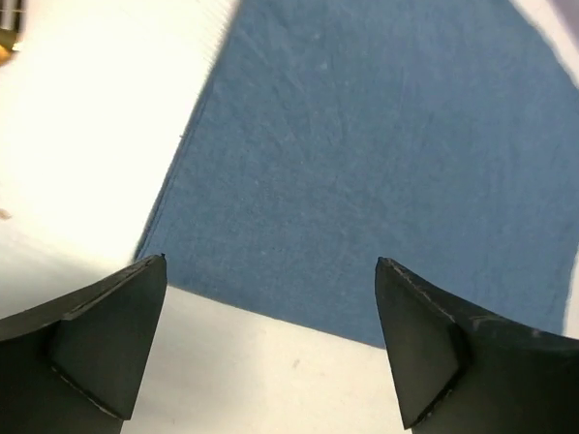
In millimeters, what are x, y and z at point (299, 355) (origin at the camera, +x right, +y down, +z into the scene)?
(7, 98, 269)

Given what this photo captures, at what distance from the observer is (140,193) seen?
0.217m

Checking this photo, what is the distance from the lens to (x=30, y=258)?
7.46 inches

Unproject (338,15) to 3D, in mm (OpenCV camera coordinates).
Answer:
(37, -152, 287)

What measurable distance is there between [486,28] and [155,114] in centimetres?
34.5

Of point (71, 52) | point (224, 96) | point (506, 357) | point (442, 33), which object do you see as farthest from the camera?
point (442, 33)

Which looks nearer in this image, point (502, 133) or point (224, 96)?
point (224, 96)

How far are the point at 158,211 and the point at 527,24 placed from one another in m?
0.446

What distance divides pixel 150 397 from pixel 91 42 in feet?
0.668

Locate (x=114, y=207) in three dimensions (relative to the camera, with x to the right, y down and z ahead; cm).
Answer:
(-9.8, -0.5, 21.0)

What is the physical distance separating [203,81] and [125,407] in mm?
189

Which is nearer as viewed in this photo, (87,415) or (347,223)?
(87,415)

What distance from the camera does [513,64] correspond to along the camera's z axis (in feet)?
1.338

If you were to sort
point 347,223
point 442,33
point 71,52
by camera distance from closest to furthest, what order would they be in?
point 71,52, point 347,223, point 442,33

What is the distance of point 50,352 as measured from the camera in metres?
0.076

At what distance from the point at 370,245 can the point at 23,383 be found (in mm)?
258

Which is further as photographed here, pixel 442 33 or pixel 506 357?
pixel 442 33

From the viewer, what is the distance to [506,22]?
40.2cm

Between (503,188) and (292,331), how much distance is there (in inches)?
10.86

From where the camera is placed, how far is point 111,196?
0.209 metres

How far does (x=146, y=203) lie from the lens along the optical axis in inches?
8.62

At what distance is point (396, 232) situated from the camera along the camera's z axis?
315mm

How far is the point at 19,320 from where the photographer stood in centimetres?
8.2
